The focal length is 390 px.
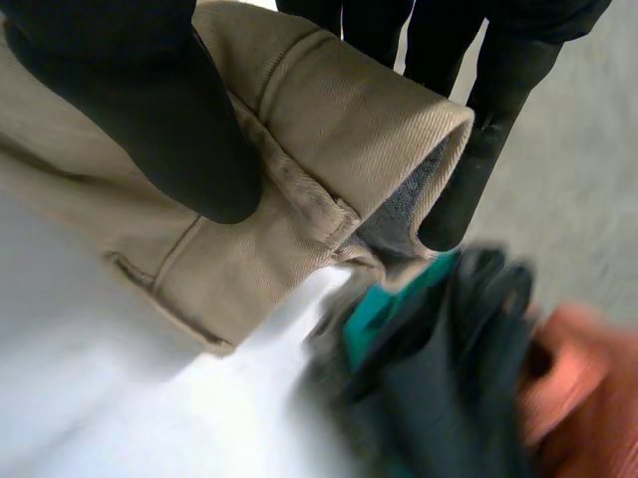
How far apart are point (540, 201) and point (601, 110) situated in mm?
143

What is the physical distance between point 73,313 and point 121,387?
0.04m

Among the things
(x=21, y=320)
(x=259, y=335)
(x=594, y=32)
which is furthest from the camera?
(x=594, y=32)

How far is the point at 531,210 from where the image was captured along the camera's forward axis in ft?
1.97

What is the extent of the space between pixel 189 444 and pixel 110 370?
5.4 cm

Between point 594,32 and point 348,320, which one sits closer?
point 348,320

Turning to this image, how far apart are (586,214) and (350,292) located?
0.47 m

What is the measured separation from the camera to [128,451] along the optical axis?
0.546ft

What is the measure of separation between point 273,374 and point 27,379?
0.438 ft

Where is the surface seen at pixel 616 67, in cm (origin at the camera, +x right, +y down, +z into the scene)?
(38.9, -21.8, 50.3)

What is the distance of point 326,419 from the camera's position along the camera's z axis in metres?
0.27

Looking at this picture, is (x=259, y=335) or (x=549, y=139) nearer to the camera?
(x=259, y=335)

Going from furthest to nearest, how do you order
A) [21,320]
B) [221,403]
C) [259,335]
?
[259,335] → [221,403] → [21,320]

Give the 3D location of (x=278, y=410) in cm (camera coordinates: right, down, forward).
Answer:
(-2.3, 10.7, 24.0)

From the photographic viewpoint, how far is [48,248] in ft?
0.56

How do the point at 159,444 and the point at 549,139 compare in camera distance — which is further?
the point at 549,139

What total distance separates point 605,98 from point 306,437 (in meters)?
0.57

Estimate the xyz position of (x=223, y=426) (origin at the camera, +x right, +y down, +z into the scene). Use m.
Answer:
(-0.049, 0.101, 0.207)

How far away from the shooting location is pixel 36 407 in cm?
14.7

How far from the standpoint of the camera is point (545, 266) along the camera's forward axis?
0.62 m

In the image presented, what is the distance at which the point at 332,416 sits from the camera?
0.907 feet

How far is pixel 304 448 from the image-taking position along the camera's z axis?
245 mm

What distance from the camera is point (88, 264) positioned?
7.14 inches
